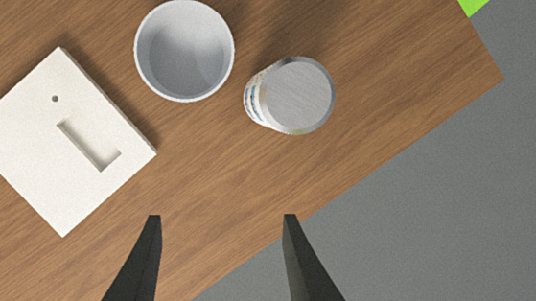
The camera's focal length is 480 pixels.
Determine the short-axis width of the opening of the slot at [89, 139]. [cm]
3
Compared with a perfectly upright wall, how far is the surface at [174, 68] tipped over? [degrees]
90
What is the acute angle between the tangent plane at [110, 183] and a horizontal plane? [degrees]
0
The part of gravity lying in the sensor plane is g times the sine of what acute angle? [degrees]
9
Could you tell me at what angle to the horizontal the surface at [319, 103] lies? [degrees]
0
